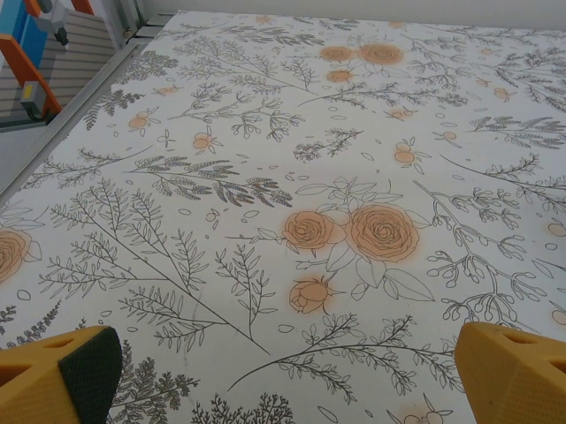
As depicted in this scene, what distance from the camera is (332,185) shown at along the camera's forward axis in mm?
219

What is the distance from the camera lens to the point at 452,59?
12.22 inches

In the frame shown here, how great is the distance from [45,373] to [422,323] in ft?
0.488

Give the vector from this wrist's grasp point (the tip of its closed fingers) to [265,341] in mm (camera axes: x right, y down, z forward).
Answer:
(-8, 24, 66)

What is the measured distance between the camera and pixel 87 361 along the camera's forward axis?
8.1 cm

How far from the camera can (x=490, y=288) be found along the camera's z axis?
0.172 m

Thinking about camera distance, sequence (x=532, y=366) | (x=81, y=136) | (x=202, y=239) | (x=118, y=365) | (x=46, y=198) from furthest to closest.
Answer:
(x=81, y=136) > (x=46, y=198) > (x=202, y=239) > (x=118, y=365) > (x=532, y=366)

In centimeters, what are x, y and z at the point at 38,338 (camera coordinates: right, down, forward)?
(-11.4, 6.0, 16.2)

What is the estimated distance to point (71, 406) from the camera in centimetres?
7.5

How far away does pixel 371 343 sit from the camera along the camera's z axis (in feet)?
0.516

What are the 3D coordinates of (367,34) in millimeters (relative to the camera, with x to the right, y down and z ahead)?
(87, -176, 343)

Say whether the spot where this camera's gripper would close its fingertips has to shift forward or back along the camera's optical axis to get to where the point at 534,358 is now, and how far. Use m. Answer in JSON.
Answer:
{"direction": "back", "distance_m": 0.024}

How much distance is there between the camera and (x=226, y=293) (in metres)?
0.175

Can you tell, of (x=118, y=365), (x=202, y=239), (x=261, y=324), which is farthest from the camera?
(x=202, y=239)

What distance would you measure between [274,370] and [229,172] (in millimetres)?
126

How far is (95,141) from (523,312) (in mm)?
282

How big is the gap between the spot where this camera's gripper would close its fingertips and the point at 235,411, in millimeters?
70

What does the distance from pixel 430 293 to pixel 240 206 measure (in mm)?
114

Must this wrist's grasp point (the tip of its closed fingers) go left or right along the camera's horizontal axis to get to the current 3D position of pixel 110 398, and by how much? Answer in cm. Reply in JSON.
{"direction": "left", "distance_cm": 4.6}

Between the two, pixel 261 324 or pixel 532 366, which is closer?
pixel 532 366

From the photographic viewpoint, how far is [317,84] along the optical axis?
291mm

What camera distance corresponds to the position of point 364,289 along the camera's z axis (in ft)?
0.571

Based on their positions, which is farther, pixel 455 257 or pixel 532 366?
pixel 455 257

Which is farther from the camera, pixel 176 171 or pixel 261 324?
pixel 176 171

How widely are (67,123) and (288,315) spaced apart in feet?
0.783

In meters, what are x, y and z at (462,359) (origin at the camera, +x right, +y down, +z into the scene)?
(0.048, 0.039, 0.091)

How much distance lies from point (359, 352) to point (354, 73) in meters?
0.234
